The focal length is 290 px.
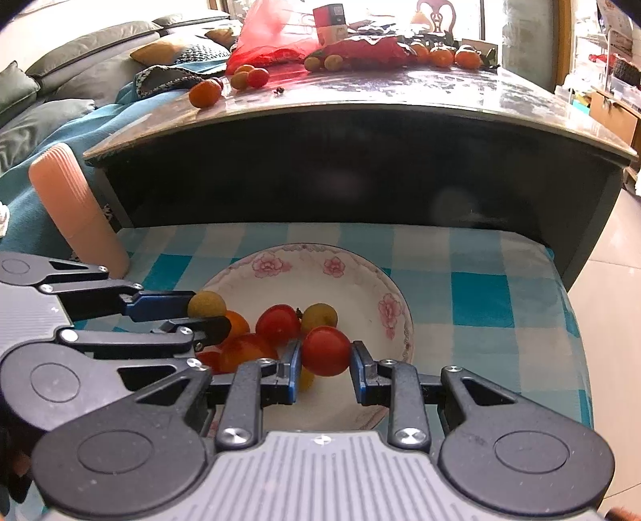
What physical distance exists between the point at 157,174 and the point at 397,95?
27.8cm

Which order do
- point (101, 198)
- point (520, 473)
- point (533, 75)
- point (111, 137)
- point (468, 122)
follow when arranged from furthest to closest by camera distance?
point (533, 75)
point (101, 198)
point (111, 137)
point (468, 122)
point (520, 473)

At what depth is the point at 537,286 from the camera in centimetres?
22.6

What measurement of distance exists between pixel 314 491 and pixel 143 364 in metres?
0.084

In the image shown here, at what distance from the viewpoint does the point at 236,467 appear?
0.047 metres

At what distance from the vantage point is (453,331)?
219 millimetres

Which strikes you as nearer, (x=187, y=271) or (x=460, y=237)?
(x=460, y=237)

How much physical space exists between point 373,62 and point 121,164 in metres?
0.361

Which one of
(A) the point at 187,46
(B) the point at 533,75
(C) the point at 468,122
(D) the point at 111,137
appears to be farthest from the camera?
(B) the point at 533,75

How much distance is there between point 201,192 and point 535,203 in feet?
1.180

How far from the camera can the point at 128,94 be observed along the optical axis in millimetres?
578

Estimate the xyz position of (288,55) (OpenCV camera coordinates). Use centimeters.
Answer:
(-7.3, -50.8, 53.6)

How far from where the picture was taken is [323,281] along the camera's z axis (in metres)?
0.258

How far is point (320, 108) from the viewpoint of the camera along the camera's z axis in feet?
0.689

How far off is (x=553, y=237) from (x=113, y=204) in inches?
23.06

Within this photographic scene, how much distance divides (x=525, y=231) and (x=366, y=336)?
207 millimetres

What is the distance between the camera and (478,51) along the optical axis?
1.299 ft

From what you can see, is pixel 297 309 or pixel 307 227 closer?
pixel 297 309

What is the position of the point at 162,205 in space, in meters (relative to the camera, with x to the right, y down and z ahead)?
(-0.209, -0.099, 0.348)

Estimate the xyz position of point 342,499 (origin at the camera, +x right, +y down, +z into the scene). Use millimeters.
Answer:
(4, 37, 41)

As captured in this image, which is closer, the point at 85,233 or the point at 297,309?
the point at 297,309

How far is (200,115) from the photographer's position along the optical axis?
0.825 ft

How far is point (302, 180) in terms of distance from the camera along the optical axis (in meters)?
0.279
